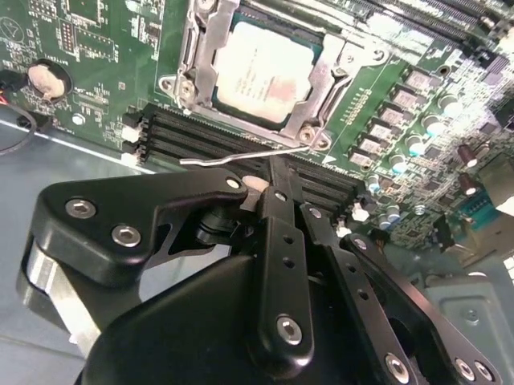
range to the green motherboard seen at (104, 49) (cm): 17
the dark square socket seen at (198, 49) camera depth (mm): 155
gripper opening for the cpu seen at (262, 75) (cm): 5
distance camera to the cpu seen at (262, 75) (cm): 16
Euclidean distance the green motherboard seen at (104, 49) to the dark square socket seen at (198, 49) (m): 0.06
